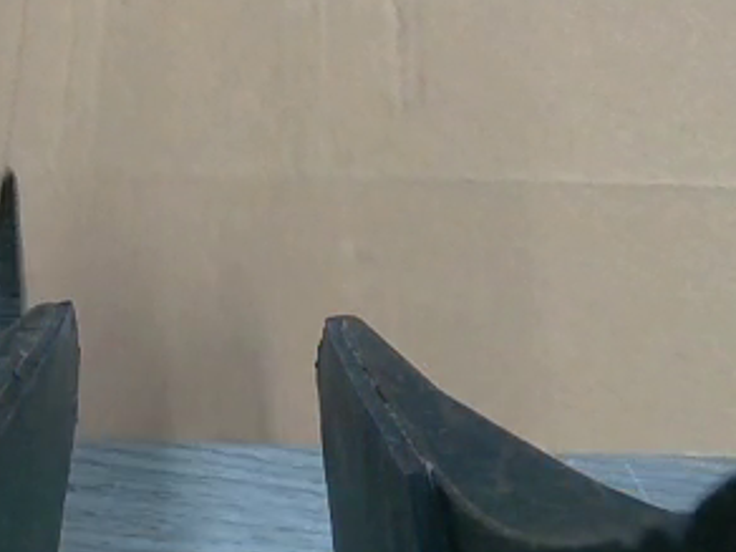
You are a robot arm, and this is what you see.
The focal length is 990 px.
Work out how far the point at (x=565, y=349) is from the camera's viewpoint.
Answer:
22.2 cm
Work out how far the point at (x=218, y=31) is from the camera's viewpoint.
Answer:
21.9 cm
Work out how far the point at (x=603, y=427) is from the camera's viewpoint.
Answer:
22.2 cm
Work out how far the point at (x=419, y=404) is from the camera's viewpoint.
Answer:
10.7 cm
Work out how far the point at (x=132, y=160) is from the camera's viewpoint.
Answer:
20.9 cm
Work out how far the point at (x=318, y=238) is from the camera's viewpoint.
Answer:
21.4 cm
Along the viewing direction, how far away is the point at (x=28, y=442)?
Answer:
10.7 cm
